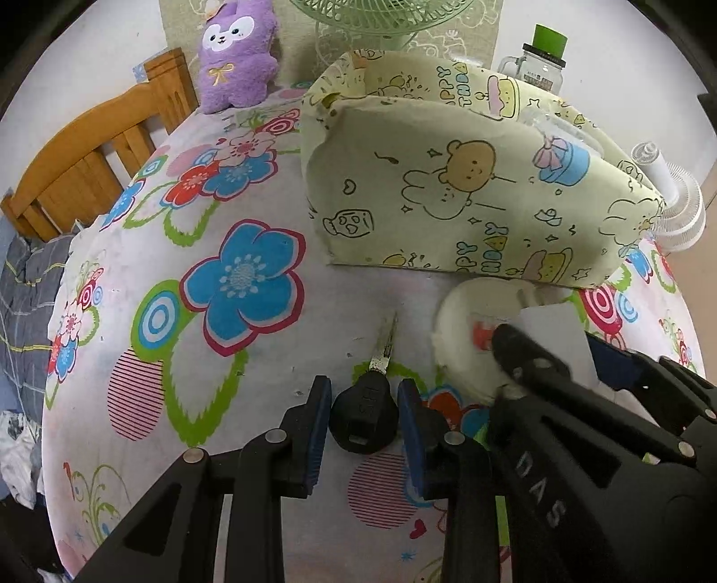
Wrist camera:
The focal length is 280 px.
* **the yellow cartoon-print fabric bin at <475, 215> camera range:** 4.3 inches
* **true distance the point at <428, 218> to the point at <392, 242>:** 1.0 inches
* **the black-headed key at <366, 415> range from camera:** 4.5 inches
